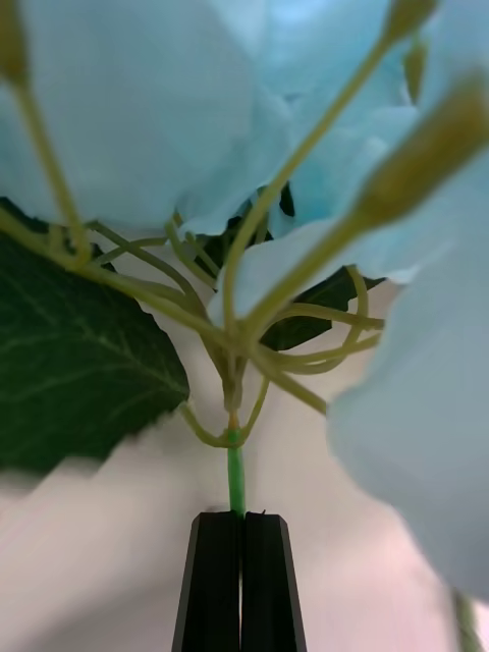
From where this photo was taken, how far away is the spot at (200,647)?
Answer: 2.8 inches
